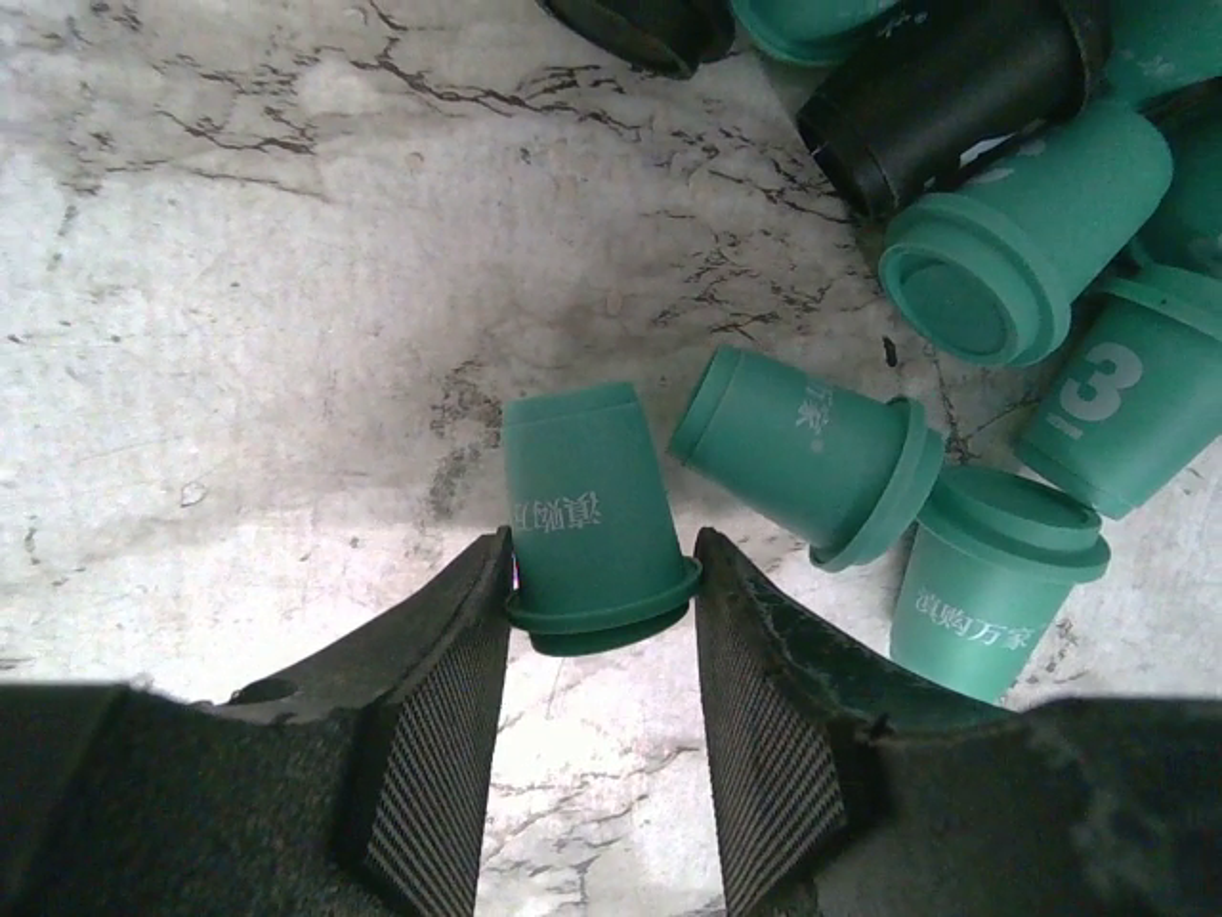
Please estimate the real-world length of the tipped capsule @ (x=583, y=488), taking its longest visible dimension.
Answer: 4.5 centimeters
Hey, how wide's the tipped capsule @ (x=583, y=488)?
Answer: 2.7 centimeters
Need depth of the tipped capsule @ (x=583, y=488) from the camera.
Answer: 12.7 centimeters
